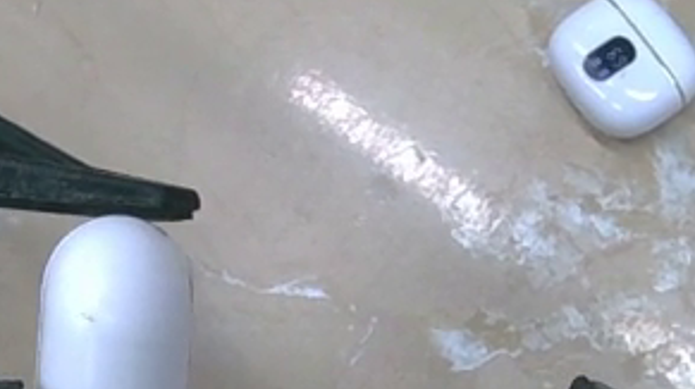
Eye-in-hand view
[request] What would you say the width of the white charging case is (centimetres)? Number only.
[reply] 4.5
